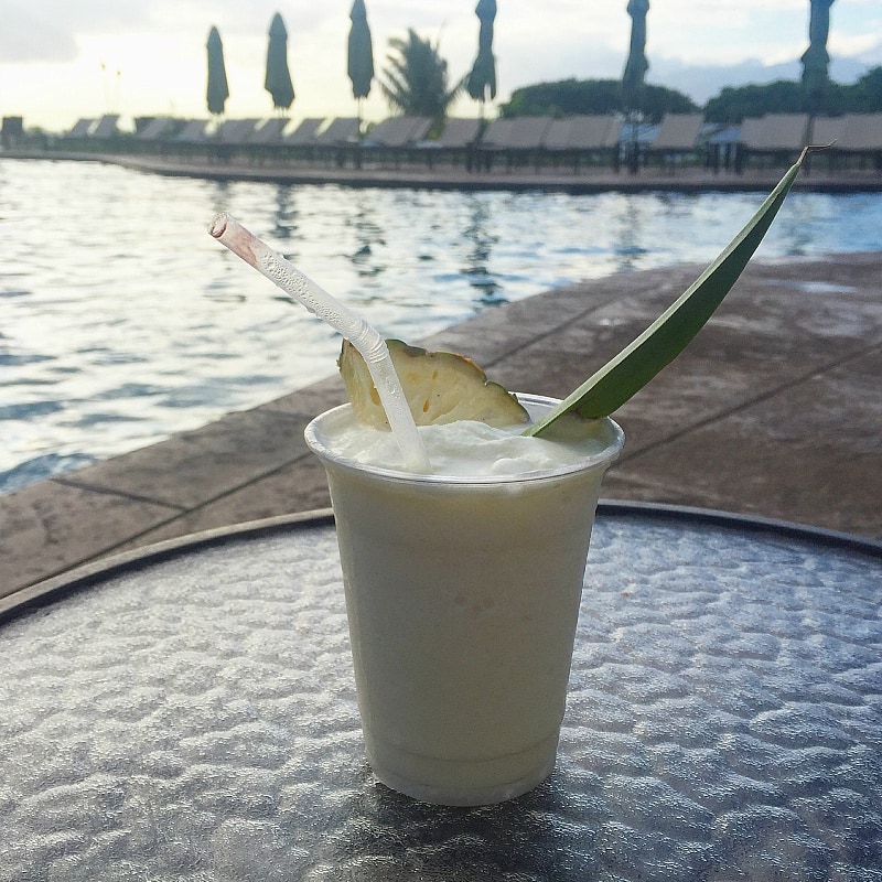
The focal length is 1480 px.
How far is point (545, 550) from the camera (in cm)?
45.2
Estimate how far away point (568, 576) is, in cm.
46.6
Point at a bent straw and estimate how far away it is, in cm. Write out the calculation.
Location: (339, 324)
Edge pixels: (224, 212), (429, 470)
Span in the image = √((429 - 224)² + (470 - 212)²) = 330 px
True span ≈ 9.7 cm
Distance = focal length · true span / span in the image = 1480 · 9.7 / 330 = 43.5 cm
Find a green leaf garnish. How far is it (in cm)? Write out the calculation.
Location: (671, 323)
Edge pixels: (539, 433), (808, 149)
Span in the image = √((808 - 539)² + (433 - 149)²) = 391 px
True span ≈ 11.6 cm
Distance = focal length · true span / span in the image = 1480 · 11.6 / 391 = 43.9 cm
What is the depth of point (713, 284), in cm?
42.7
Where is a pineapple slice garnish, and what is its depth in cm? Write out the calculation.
Location: (430, 388)
Edge pixels: (340, 370), (525, 410)
Span in the image = √((525 - 340)² + (410 - 370)²) = 189 px
True span ≈ 6.1 cm
Distance = focal length · true span / span in the image = 1480 · 6.1 / 189 = 47.8 cm
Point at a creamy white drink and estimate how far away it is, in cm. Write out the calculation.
Location: (462, 598)
Edge pixels: (462, 803), (465, 426)
Span in the image = √((465 - 462)² + (803 - 426)²) = 377 px
True span ≈ 11.7 cm
Distance = focal length · true span / span in the image = 1480 · 11.7 / 377 = 45.9 cm
